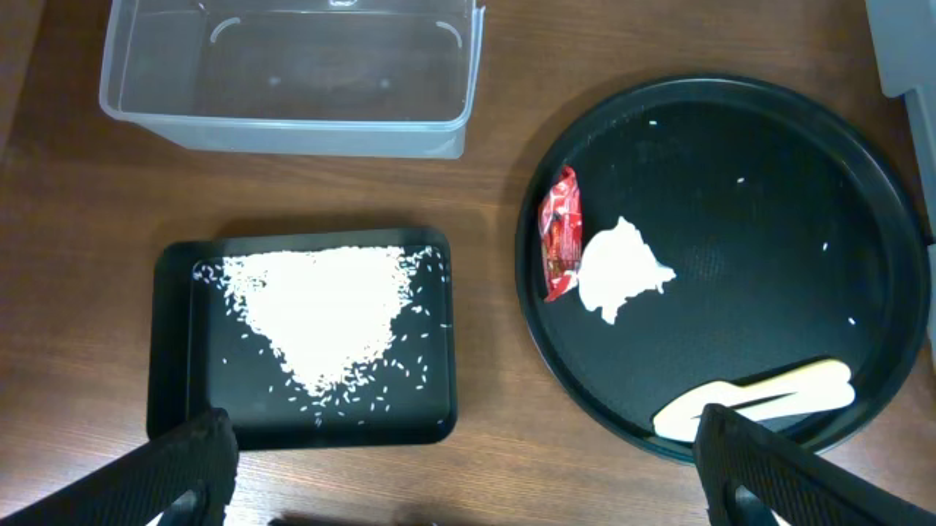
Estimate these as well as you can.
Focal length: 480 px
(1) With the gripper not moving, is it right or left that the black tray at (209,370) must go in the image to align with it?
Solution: right
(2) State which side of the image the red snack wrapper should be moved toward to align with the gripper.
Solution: left
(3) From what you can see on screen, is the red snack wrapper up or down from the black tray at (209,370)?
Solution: up
